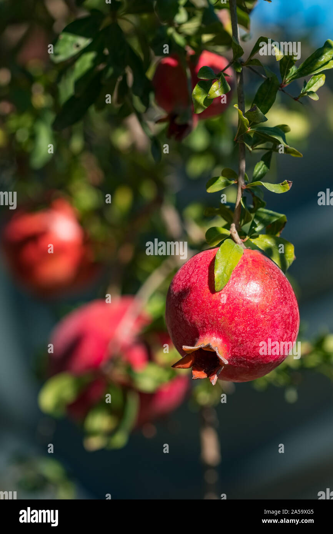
the pomegranate calyx located at (202, 362) breadth:
0.03 m
range to the pomegranate calyx located at (202, 362):
0.54 m
